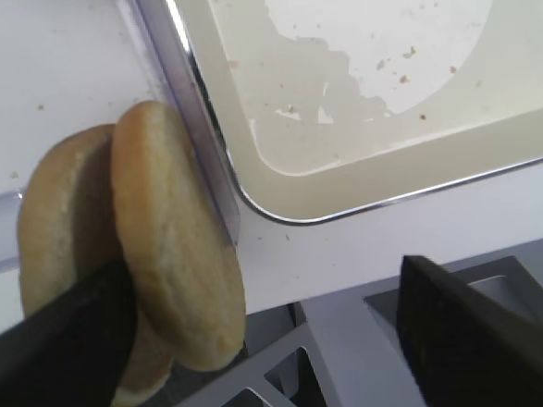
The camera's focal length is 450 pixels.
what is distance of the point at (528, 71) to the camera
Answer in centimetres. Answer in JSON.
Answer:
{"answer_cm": 18.3}
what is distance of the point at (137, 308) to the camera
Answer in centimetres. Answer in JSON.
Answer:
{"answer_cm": 12.8}
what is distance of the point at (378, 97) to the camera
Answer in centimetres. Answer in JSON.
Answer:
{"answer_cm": 18.3}
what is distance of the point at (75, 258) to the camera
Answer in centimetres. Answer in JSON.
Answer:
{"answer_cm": 11.3}
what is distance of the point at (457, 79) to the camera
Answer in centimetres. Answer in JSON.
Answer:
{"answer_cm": 18.2}
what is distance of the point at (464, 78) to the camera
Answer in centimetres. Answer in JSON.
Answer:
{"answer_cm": 18.2}
